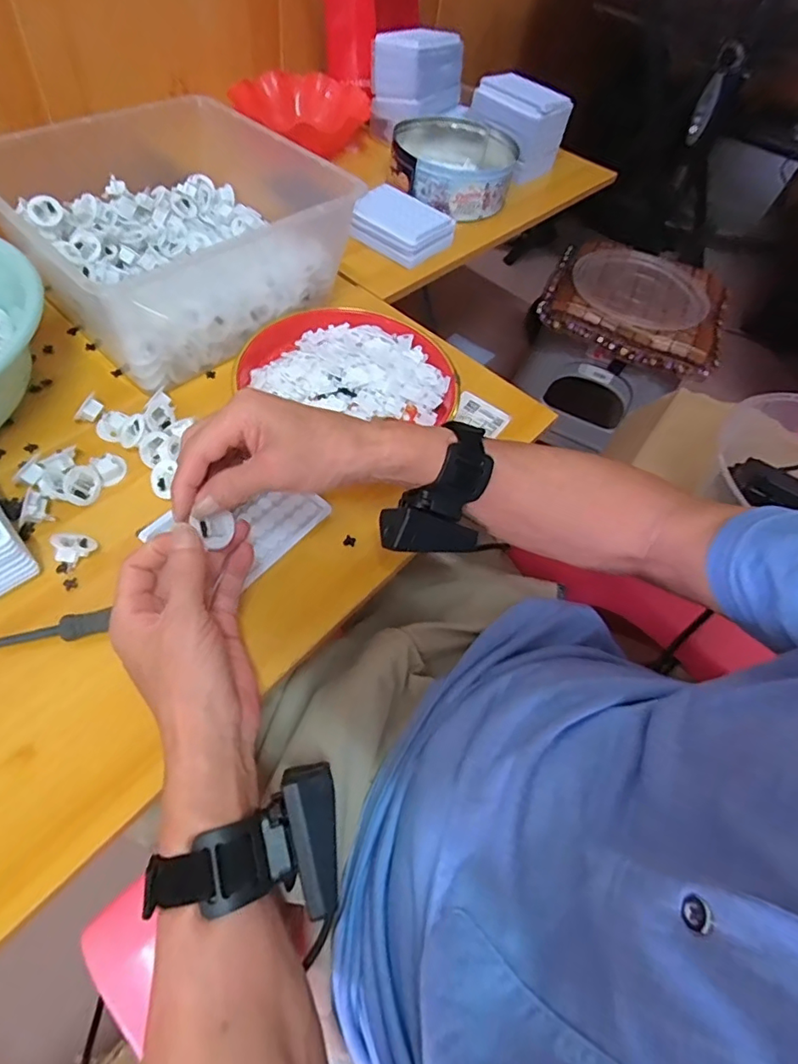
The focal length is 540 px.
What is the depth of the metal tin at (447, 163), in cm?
82.7
